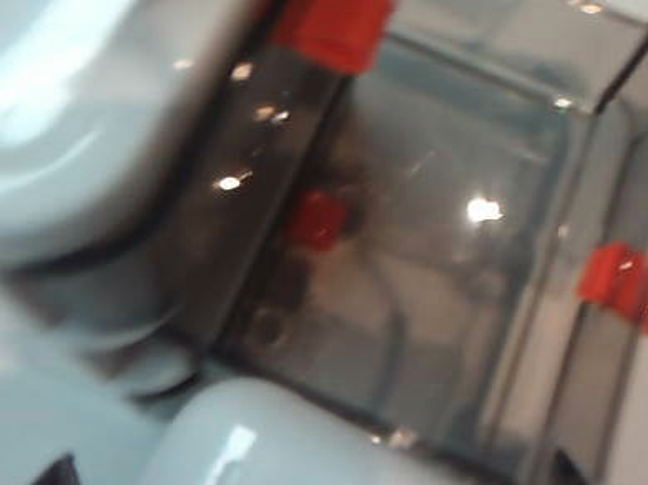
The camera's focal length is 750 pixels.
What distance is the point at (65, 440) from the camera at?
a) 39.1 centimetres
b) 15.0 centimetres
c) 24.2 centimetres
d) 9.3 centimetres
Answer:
c
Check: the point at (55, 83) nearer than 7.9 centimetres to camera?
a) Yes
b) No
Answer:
b
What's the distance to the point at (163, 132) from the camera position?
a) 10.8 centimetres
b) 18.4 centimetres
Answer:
a
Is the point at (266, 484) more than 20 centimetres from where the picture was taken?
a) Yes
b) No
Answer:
b
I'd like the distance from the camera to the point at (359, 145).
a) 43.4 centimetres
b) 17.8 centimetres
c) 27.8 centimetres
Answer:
c
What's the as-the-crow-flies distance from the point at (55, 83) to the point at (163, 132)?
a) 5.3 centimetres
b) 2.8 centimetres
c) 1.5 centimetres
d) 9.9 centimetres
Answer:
c
